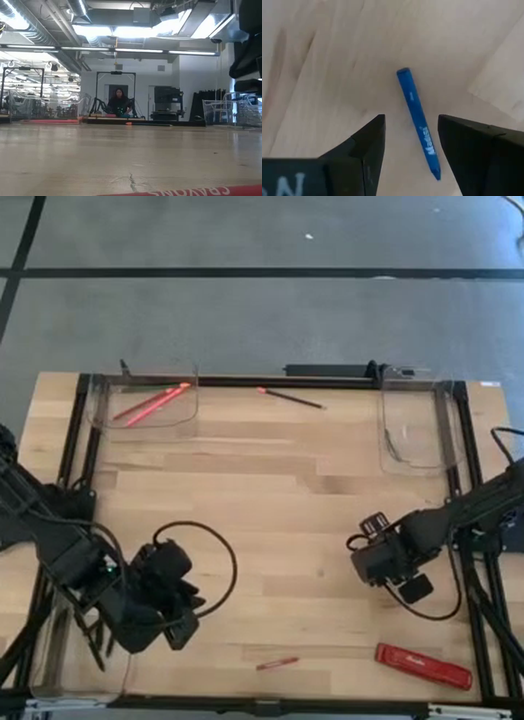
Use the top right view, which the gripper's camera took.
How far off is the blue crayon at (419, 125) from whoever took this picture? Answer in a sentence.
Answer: It's about 11.4 centimetres away.
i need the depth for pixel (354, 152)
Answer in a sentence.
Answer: The depth is 6.2 centimetres.
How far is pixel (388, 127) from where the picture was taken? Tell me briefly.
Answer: Approximately 11.8 centimetres.
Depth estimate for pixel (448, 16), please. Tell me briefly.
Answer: Around 9.5 centimetres.
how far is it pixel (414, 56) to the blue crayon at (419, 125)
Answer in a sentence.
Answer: My estimate is 4.3 centimetres.
